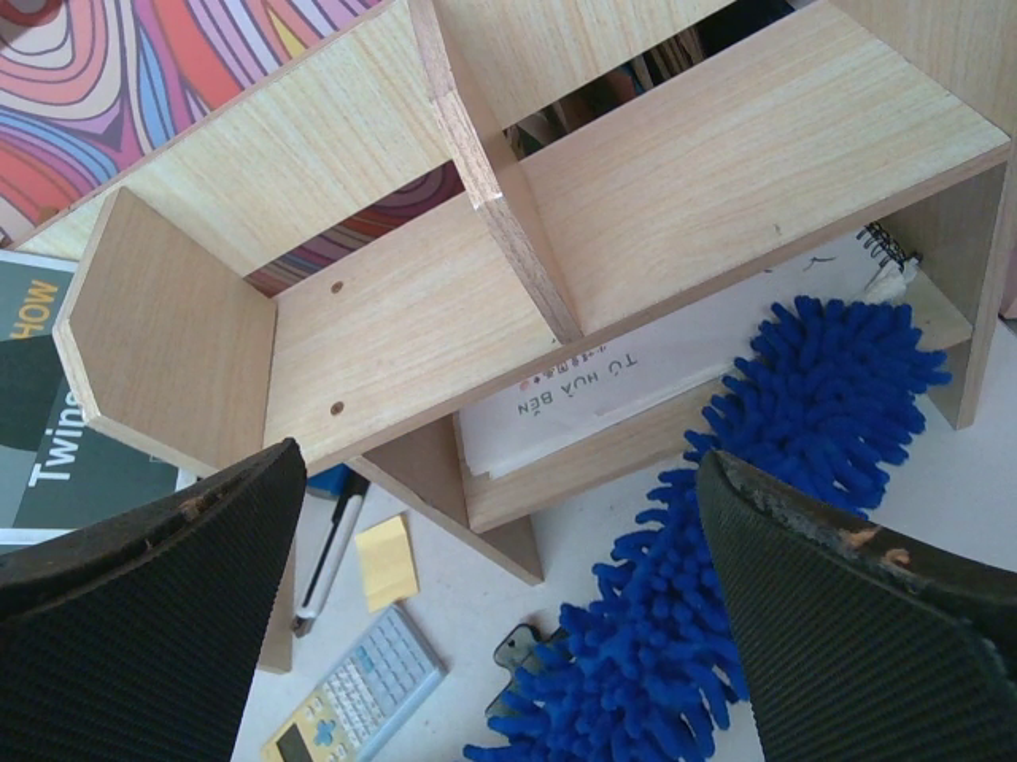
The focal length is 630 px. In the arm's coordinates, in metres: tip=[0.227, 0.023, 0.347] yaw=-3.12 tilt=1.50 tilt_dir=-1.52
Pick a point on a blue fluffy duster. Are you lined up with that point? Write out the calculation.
Blue fluffy duster: pixel (641, 681)
Spot straight below the gripper: (680, 634)
Gap right in the image ≈ -0.020 m
Gap up in the image ≈ -0.018 m
Image right, in the arm's axes = (cos(yaw), sin(yaw)) = (cos(-3.12), sin(-3.12)) = (-1.000, -0.022)
Image up, in the arm's axes = (-sin(yaw), cos(yaw)) = (0.022, -1.000)
Move = gap right · image right + gap up · image up = -0.020 · (-1.000, -0.022) + (-0.018) · (0.022, -1.000) = (0.020, 0.018) m
Goal = tip + move = (0.227, 0.023) + (0.020, 0.018) = (0.247, 0.041) m
Distance to move = √(0.020² + 0.018²) = 0.027 m
Lined up (within 0.02 m)? 0.027 ≥ 0.02, so no
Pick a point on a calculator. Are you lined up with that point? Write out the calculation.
Calculator: pixel (386, 675)
Spot straight below the gripper: (680, 634)
Gap right in the image ≈ -0.264 m
Gap up in the image ≈ 0.028 m, ignoring height (the point only appears below the landing spot because of the viewpoint)
Image right, in the arm's axes = (cos(yaw), sin(yaw)) = (cos(-3.12), sin(-3.12)) = (-1.000, -0.022)
Image up, in the arm's axes = (-sin(yaw), cos(yaw)) = (0.022, -1.000)
Move = gap right · image right + gap up · image up = -0.264 · (-1.000, -0.022) + 0.028 · (0.022, -1.000) = (0.265, -0.022) m
Goal = tip + move = (0.227, 0.023) + (0.265, -0.022) = (0.492, 0.001) m
Distance to move = √(0.265² + (-0.022)²) = 0.266 m
Lined up (within 0.02 m)? 0.266 ≥ 0.02, so no
